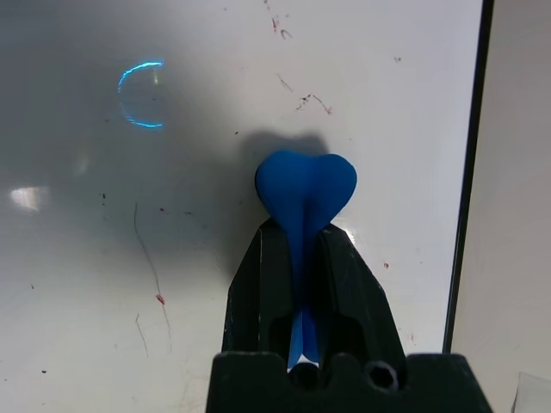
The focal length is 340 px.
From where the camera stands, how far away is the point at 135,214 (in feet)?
0.38

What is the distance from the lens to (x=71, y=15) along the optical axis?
3.84 inches

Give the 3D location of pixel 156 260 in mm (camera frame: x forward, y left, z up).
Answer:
(123, 41, -20)

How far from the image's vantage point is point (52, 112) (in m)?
0.10

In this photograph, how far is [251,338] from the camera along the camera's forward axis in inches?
2.90

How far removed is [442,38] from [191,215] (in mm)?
113

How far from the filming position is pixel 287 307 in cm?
8.0

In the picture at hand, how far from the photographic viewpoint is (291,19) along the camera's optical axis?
11.1 centimetres

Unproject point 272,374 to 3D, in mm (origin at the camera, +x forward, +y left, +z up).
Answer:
(61, 0, -31)

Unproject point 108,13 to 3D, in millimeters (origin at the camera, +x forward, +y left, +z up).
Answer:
(99, 48, 57)

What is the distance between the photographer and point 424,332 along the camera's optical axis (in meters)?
0.16

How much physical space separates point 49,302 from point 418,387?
0.393 feet

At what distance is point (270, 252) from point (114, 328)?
0.07 m

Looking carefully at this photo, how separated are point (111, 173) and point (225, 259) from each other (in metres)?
0.05

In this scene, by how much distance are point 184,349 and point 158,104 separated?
9.4 centimetres

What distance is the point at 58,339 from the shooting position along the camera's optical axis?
12.3cm

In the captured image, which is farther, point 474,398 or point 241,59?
point 241,59

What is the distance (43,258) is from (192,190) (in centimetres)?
5.5

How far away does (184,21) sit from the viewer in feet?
0.34

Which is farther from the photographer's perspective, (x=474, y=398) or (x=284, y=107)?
(x=284, y=107)

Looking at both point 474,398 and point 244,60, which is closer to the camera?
point 474,398
